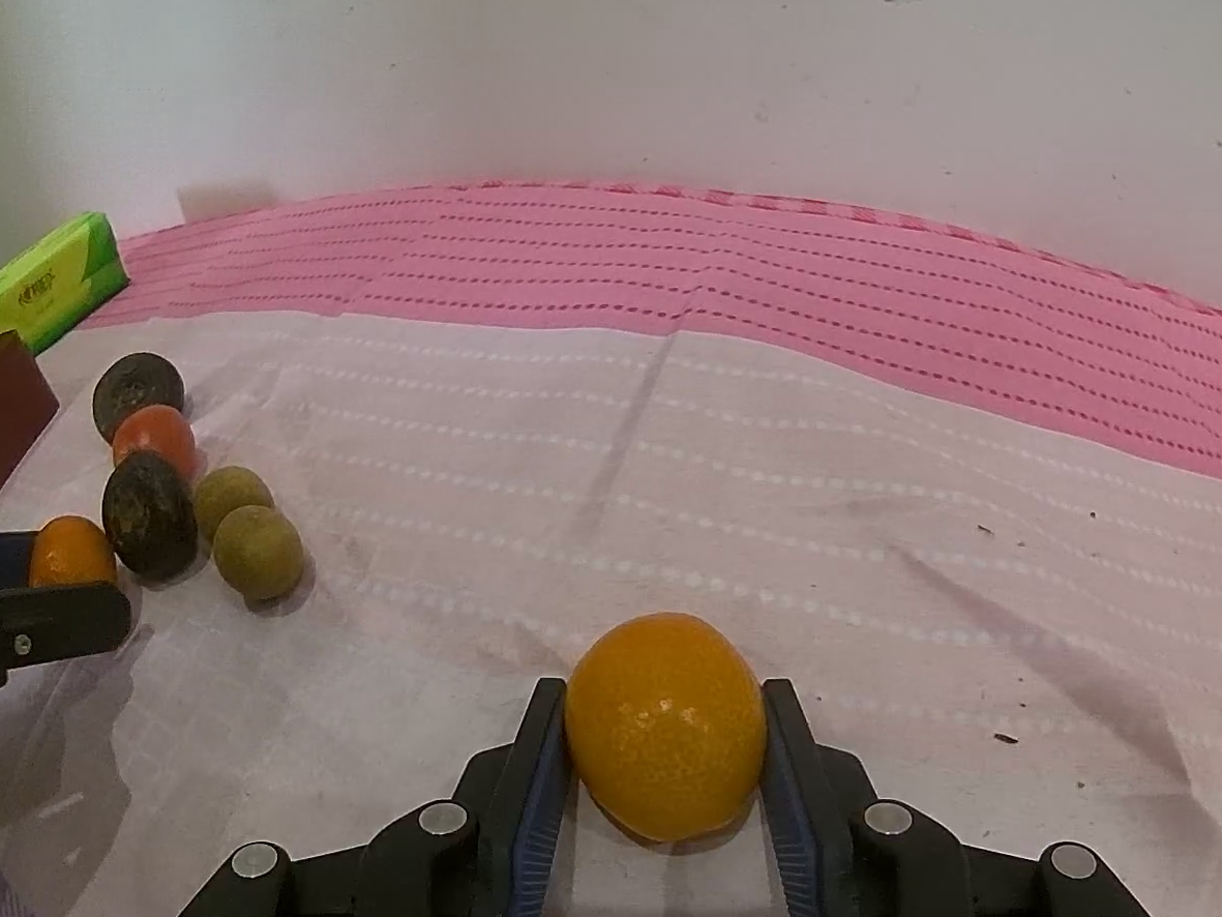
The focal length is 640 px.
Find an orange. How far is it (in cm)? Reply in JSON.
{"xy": [664, 711], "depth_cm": 10.0}
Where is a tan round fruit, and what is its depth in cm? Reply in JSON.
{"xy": [256, 543], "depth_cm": 13.2}
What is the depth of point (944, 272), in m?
0.250
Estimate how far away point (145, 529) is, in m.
0.136
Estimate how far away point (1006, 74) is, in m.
0.219
